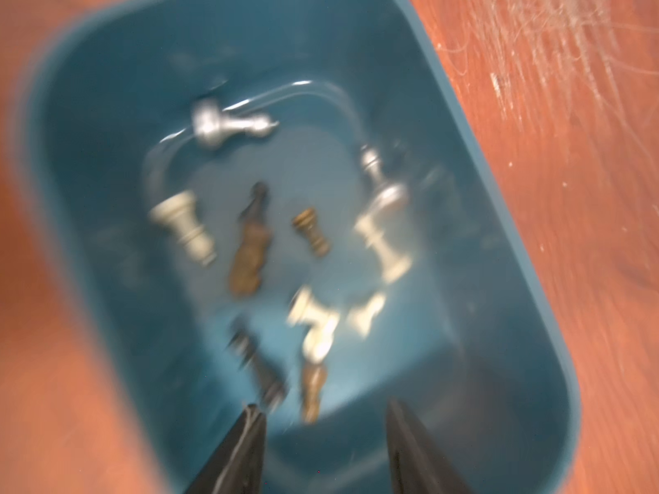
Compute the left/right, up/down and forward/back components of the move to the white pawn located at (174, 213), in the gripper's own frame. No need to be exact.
9 centimetres to the left, 3 centimetres up, 9 centimetres forward.
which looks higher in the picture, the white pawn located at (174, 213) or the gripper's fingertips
The white pawn located at (174, 213).
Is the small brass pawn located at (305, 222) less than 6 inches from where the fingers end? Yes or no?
Yes.
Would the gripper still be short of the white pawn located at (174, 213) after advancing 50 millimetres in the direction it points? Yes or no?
Yes.
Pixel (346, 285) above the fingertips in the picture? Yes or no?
Yes.
